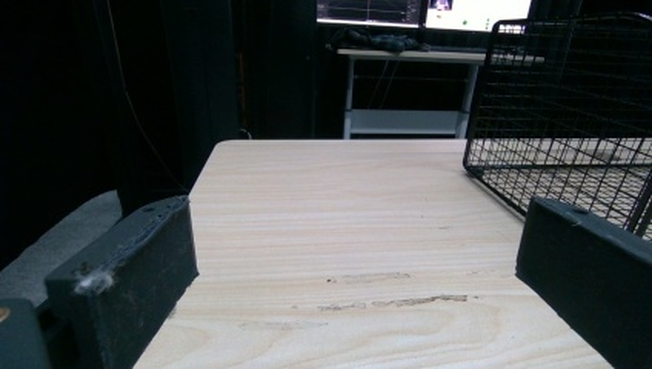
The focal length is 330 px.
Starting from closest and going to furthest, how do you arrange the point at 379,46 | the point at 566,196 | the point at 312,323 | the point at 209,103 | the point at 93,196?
the point at 312,323 < the point at 566,196 < the point at 209,103 < the point at 93,196 < the point at 379,46

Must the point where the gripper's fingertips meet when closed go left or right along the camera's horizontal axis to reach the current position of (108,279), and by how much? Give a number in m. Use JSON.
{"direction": "left", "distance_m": 0.046}

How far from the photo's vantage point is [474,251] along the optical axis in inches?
10.30

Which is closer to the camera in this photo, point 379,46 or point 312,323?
point 312,323

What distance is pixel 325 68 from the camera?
2035mm

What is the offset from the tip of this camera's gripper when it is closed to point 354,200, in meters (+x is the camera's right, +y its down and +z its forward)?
(0.019, 0.008, 0.224)

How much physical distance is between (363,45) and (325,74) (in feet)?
1.04

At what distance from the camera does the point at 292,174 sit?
39.2 centimetres

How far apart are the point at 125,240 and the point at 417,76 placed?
2.34 metres

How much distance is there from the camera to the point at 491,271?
239mm

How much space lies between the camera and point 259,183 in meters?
0.36

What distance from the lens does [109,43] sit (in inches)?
47.90

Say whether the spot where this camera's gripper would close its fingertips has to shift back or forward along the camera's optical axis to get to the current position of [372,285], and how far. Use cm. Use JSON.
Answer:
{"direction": "forward", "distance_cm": 10.9}

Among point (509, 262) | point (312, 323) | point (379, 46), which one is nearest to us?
point (312, 323)

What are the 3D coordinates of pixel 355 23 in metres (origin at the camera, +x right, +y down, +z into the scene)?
(0.182, -0.985, 2.034)

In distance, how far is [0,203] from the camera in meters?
1.16

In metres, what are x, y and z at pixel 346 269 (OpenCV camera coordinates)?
(0.015, 0.060, 0.237)

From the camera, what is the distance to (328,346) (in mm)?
177

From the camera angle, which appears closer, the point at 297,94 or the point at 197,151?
the point at 197,151

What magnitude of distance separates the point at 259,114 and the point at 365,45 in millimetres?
713

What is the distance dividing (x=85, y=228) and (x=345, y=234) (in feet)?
5.36

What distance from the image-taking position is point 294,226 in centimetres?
28.8

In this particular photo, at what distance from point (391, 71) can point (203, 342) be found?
2.18m

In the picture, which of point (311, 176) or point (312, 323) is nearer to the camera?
point (312, 323)

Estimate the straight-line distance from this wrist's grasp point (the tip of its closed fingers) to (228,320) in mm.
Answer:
123

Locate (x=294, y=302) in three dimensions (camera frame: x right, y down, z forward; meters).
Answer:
(-0.020, 0.072, 0.206)

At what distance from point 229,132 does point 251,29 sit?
0.74 m
